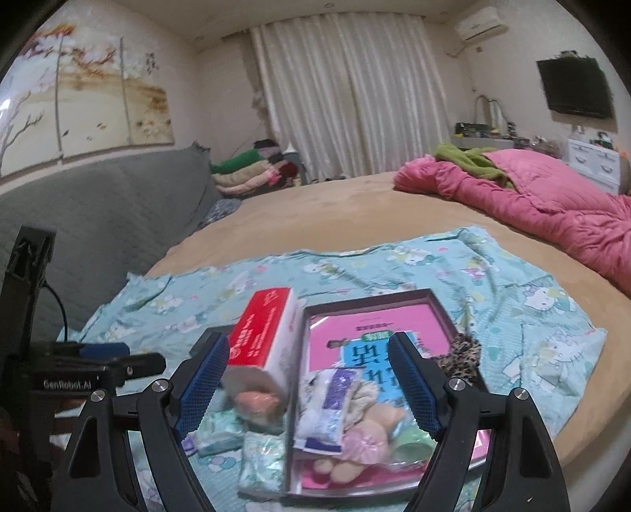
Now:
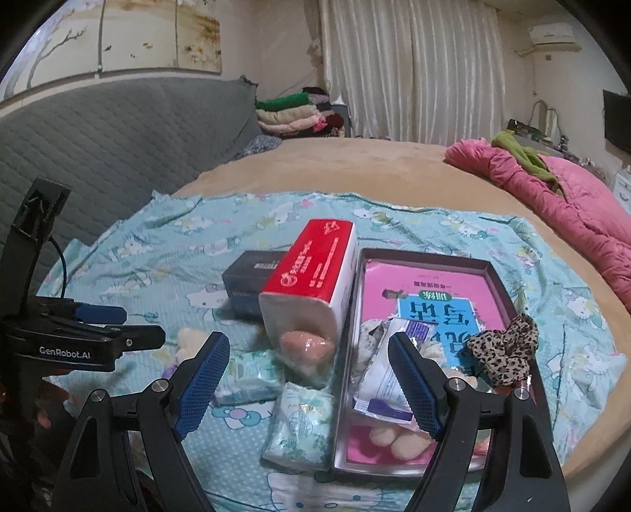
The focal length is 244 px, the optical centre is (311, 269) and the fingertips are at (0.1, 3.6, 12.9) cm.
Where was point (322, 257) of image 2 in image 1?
[260, 328]
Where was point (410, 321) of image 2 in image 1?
[338, 369]
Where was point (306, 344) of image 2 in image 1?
[254, 401]
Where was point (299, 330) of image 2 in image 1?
[249, 391]
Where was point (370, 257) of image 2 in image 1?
[314, 314]
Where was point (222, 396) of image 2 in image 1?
[203, 447]
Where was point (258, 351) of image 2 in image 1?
[226, 410]
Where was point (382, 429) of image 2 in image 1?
[321, 460]
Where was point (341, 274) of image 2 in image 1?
[277, 340]
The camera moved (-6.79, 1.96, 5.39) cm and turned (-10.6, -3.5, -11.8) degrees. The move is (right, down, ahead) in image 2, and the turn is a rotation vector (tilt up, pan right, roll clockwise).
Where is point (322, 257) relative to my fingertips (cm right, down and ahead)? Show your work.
Same point in image 1: (260, 328)
Lens distortion: small
Corrected for the turn = (260, 328) rotated by (10.6, 3.5, 11.8) degrees = (270, 272)
Parallax in x = 270 - 322 = -52 px
Pixels from centre = 270 - 311 = -41 px
Depth = (focal length × move right - pixels from centre × move ahead) / parallax = (244 × (-6.79) - (-41) × 5.39) / (-52) = (-1656.76 - (-220.99)) / (-52) = -1435.77 / (-52) = 27.6 cm
Right of the camera = (x - centre x) × depth / focal length = (322 - 311) × 27.6 / 244 = 1.2 cm
Down from the camera = (y - centre y) × depth / focal length = (257 - 269) × 27.6 / 244 = -1.4 cm
Offset = (right, down, depth) - fingertips = (1.2, -1.4, 27.6) - (0.1, 3.6, 12.9) = (1.1, -5.0, 14.7) cm
Between the fingers? no
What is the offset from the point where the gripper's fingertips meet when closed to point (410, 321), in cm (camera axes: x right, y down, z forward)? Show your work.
Same point in image 1: (338, 369)
Lens distortion: too large to triangulate
Depth ≈ 21.5 cm
Right of the camera ≈ 9.4 cm
Down from the camera ≈ 4.9 cm
Offset = (right, down, depth) - fingertips = (9.4, 4.9, 21.5) - (0.1, 3.6, 12.9) = (9.3, 1.3, 8.6) cm
Between the fingers? no
